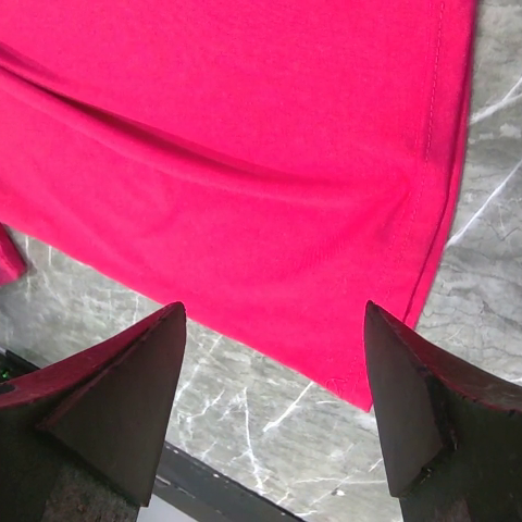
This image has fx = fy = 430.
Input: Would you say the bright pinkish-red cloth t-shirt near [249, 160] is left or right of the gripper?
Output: Going by the photo, left.
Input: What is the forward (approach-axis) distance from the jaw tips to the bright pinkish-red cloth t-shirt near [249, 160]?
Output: 120 mm ahead.
